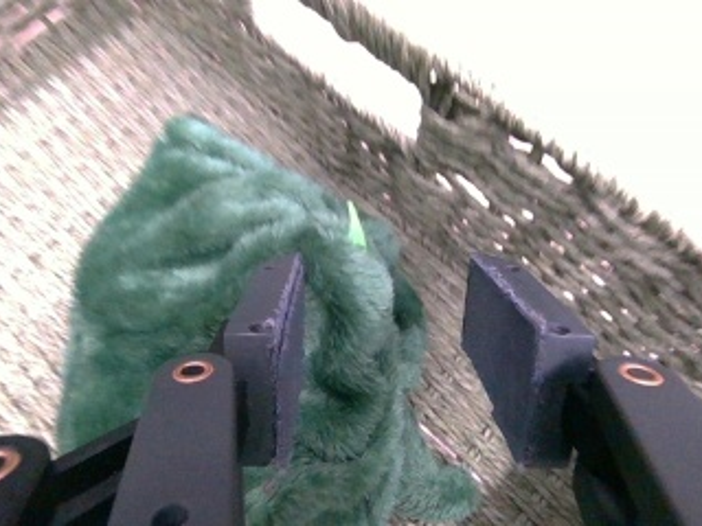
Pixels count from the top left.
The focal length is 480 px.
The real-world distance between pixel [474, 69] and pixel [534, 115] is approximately 1.8 cm.
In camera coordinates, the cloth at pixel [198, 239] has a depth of 14.8 cm.
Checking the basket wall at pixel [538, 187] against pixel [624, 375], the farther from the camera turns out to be the basket wall at pixel [538, 187].
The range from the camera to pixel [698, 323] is 11.8 cm.
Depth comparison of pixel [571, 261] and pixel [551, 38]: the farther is pixel [551, 38].
